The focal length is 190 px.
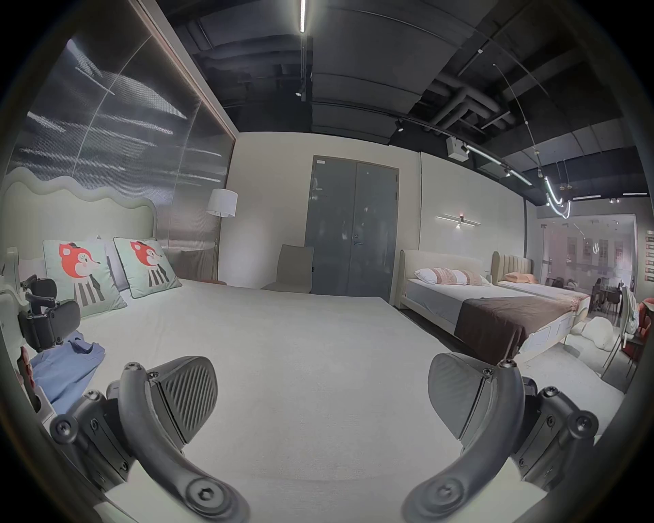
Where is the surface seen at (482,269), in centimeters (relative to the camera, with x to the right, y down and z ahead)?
(304.2, 14.0, 298.8)

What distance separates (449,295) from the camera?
1744 millimetres

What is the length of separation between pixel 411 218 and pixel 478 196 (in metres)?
1.85

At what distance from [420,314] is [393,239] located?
1305 mm

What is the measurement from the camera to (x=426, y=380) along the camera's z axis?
1.378ft

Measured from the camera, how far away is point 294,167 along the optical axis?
2782 millimetres

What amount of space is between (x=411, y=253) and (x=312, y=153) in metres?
2.25

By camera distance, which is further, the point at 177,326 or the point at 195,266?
the point at 195,266

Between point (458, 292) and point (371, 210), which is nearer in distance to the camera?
point (458, 292)

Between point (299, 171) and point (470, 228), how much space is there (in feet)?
10.93

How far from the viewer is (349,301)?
1.25m

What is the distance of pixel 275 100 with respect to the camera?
2.65 m

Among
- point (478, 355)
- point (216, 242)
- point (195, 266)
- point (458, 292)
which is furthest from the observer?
point (216, 242)

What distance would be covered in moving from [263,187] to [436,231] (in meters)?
2.98

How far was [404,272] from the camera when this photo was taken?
281.8cm

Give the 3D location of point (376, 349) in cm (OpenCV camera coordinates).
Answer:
(17.0, 30.1, 61.5)

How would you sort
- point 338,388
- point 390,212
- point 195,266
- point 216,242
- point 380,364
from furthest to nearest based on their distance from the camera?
point 390,212
point 216,242
point 195,266
point 380,364
point 338,388

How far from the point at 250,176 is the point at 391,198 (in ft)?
7.56

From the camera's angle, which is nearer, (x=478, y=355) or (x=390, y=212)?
(x=478, y=355)

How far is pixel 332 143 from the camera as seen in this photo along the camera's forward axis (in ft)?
9.19

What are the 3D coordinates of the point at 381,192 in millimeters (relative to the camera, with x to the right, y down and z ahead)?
(880, -1130, 2932)

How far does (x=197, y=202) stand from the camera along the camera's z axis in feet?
6.70

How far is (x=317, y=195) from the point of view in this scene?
9.351ft
